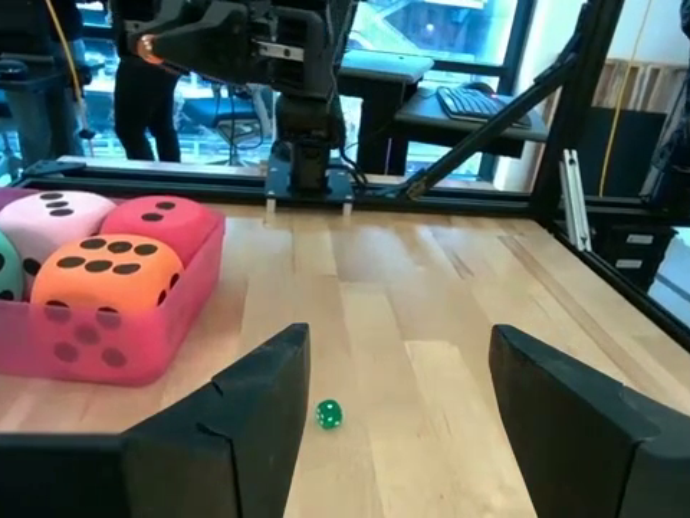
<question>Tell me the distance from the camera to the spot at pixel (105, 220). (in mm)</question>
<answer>388</answer>
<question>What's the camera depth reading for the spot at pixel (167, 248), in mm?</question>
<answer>355</answer>
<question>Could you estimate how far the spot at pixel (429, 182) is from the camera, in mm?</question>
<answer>702</answer>
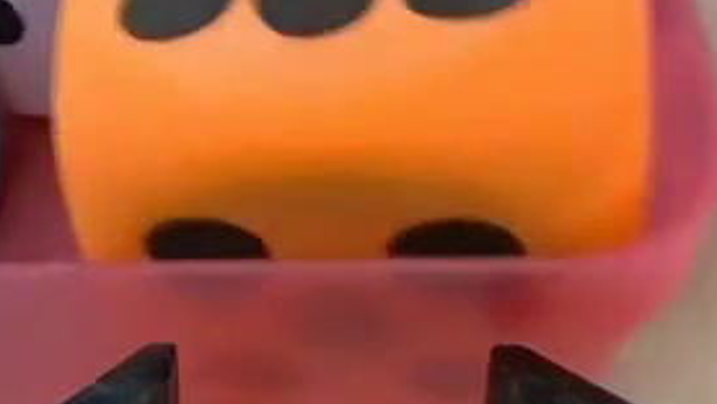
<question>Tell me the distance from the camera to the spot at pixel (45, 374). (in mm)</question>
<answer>150</answer>
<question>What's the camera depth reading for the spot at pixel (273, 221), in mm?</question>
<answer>119</answer>
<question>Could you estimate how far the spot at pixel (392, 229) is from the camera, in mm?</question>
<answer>118</answer>
